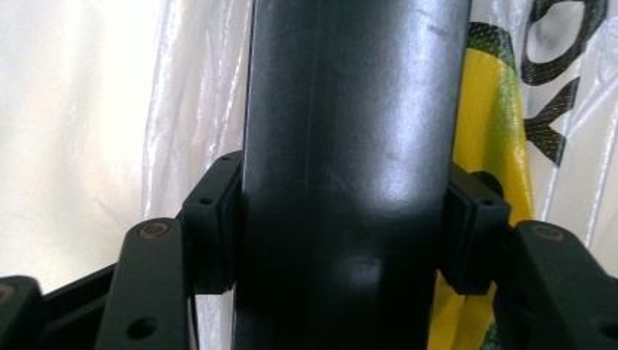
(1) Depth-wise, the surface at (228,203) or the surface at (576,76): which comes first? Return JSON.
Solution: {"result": "surface at (228,203)"}
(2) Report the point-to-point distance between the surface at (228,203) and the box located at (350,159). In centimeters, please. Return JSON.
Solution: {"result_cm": 3.2}
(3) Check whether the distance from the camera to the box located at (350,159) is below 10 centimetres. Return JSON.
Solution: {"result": true}
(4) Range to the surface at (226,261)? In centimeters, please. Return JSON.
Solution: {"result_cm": 8.0}
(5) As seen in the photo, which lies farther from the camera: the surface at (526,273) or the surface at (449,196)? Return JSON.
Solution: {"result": "surface at (449,196)"}
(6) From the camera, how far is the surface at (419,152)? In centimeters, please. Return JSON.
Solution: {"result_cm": 7.9}
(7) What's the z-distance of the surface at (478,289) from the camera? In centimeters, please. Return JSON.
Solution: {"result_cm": 8.1}
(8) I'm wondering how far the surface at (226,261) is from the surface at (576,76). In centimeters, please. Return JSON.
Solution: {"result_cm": 14.5}
